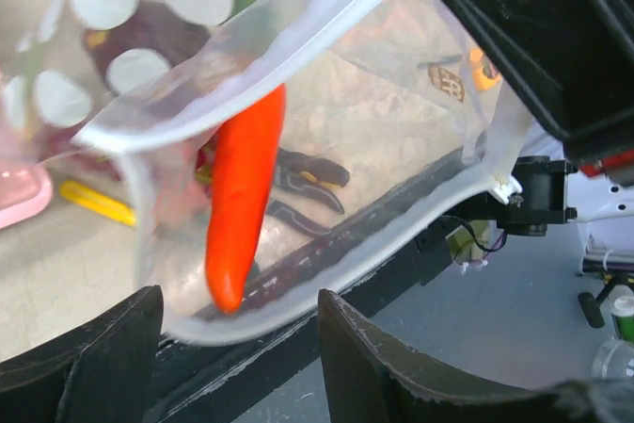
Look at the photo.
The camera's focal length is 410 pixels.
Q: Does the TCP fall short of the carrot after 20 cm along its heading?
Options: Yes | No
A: No
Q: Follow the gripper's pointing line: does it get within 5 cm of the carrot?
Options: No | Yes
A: Yes
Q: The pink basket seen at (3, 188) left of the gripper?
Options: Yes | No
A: Yes
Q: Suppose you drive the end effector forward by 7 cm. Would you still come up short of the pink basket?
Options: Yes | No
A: Yes
